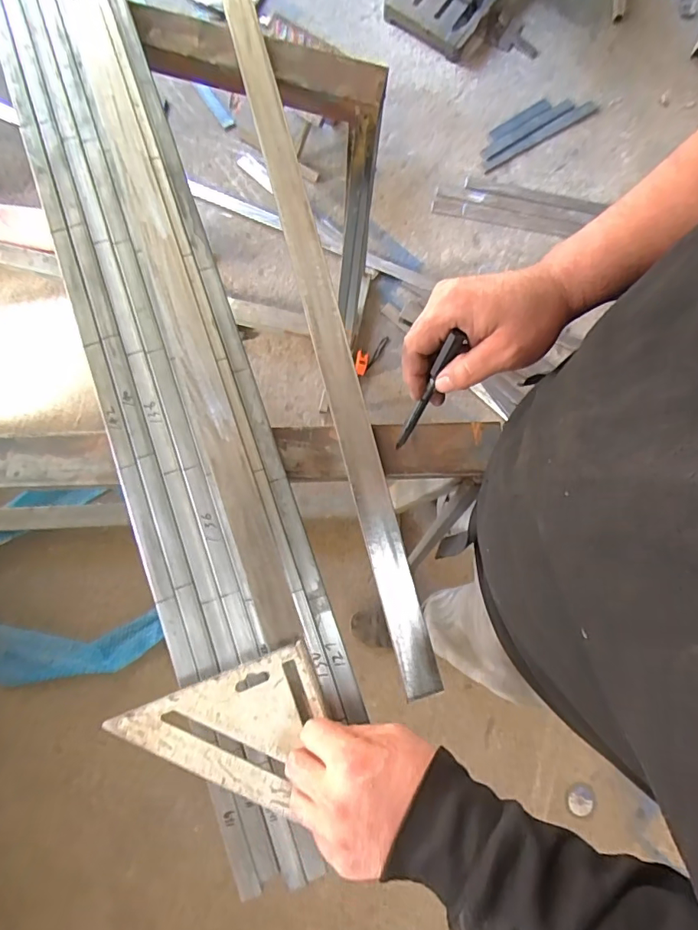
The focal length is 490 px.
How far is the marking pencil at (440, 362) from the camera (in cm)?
41.9
